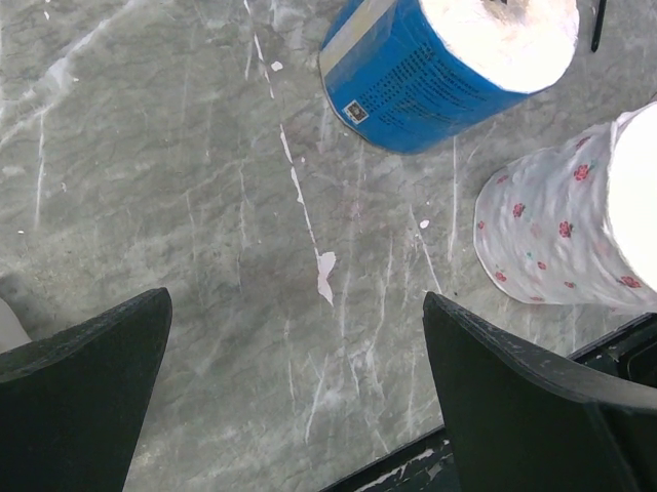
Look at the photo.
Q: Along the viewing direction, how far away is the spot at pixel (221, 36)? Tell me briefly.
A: I'd say 0.263 m.
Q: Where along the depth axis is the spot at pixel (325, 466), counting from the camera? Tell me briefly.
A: Looks like 0.263 m.
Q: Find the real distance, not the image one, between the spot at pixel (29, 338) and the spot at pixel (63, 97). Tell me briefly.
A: Best guess: 0.123 m.
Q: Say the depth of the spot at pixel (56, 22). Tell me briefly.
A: Maybe 0.225 m.
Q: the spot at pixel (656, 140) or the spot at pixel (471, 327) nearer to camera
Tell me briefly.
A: Should be the spot at pixel (471, 327).
